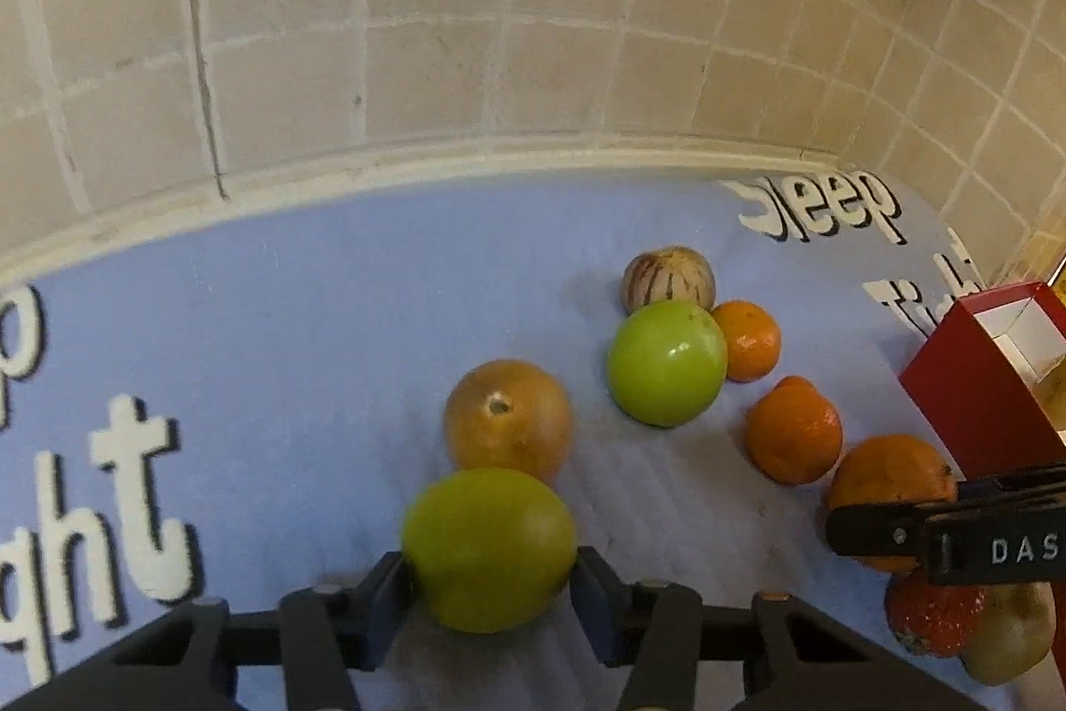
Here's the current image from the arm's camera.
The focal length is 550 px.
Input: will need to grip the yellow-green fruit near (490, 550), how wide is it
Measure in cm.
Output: 4.3
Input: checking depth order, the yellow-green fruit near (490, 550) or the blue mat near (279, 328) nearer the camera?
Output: yellow-green fruit
